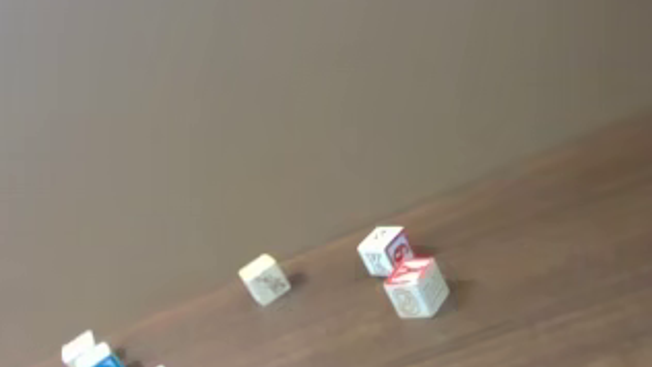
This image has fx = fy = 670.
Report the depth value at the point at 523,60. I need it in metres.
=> 0.578 metres from the camera.
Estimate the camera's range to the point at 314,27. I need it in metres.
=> About 0.580 metres from the camera.
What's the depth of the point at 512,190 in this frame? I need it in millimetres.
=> Depth: 566 millimetres.
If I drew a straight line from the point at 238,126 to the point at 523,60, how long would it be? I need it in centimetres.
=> Close to 26.0 centimetres.
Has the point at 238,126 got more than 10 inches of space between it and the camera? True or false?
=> true
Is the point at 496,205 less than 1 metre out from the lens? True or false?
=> true
